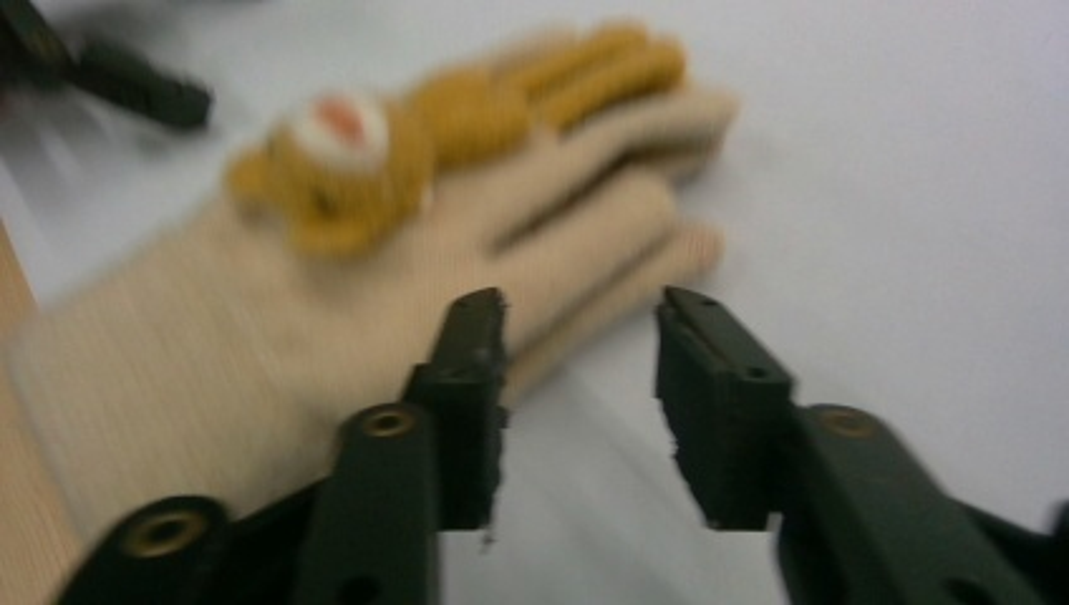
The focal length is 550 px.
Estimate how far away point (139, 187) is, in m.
0.200
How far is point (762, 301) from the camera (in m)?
0.154
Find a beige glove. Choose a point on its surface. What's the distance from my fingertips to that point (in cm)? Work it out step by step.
Where the fingertips would meet: pixel (576, 334), depth ≈ 11.2 cm
Beige glove: pixel (543, 218), depth ≈ 15.1 cm
Ahead = object depth - fingertip depth = 15.1 - 11.2 = 3.9 cm
Right of the fingertips ≈ -0.6 cm
Down from the fingertips ≈ -3.0 cm
Distance = sqrt(ahead^2 + right^2 + down^2) = sqrt(3.9^2 + (-0.6)^2 + (-3.0)^2) = 5.0 cm
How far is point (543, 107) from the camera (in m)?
0.164
